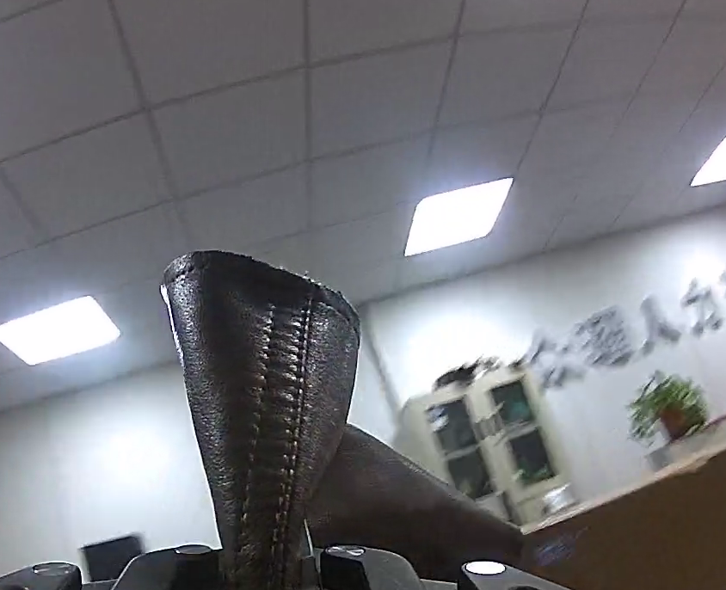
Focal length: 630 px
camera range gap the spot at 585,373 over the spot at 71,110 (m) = 2.38
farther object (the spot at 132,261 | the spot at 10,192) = spot at 132,261
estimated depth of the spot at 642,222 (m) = 4.73
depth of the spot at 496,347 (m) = 4.42
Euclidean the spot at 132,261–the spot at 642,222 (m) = 3.78
